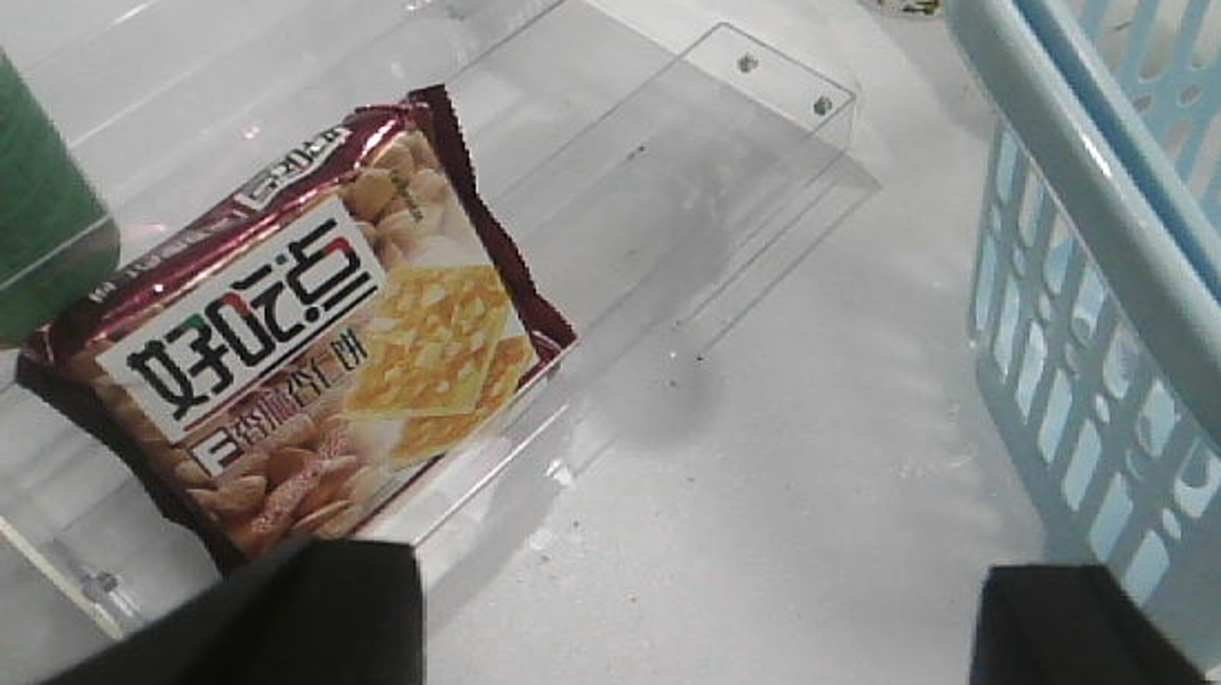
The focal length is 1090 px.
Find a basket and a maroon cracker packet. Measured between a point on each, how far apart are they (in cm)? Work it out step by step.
Basket: at (1197, 58), depth ≈ 37.9 cm
Maroon cracker packet: at (283, 363), depth ≈ 32.9 cm
Gap across the image ≈ 31.4 cm
Depth gap = 37.9 - 32.9 = 5.0 cm
Distance = √(gap across the image² + depth gap²) = √(31.4² + 5.0²) = 31.8 cm
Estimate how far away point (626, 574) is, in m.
0.389
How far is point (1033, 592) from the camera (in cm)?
10.4
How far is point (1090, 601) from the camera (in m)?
0.102
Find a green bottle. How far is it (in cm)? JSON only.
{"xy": [56, 225], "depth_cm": 31.0}
